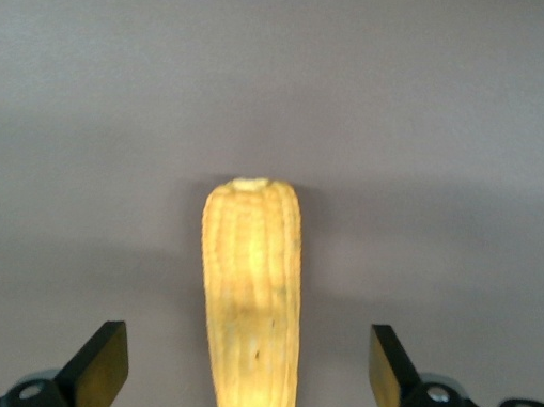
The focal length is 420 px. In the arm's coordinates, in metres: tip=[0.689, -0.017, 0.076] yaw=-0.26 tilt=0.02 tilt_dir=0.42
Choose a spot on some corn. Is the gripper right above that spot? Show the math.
Corn: at (251, 216)
Going straight down, the gripper lands at: (255, 300)
Gap right in the image ≈ -0.001 m
Gap up in the image ≈ 0.041 m
Image right, in the arm's axes = (cos(yaw), sin(yaw)) = (cos(-0.26), sin(-0.26)) = (0.966, -0.257)
Image up, in the arm's axes = (-sin(yaw), cos(yaw)) = (0.257, 0.966)
Move = gap right × image right + gap up × image up = -0.001 × (0.966, -0.257) + 0.041 × (0.257, 0.966) = (0.010, 0.040) m
Goal = tip + move = (0.689, -0.017) + (0.010, 0.040) = (0.699, 0.023) m
Length of the move = √(0.010² + 0.040²) = 0.041 m
Lined up (within 0.02 m)? 0.041 ≥ 0.02, so no
